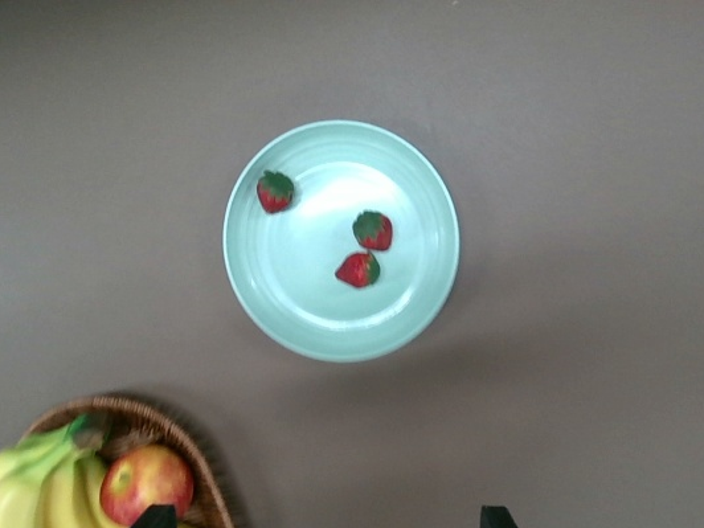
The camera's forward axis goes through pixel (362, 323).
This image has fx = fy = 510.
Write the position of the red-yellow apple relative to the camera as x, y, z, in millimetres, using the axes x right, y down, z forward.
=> (-184, 133, 445)
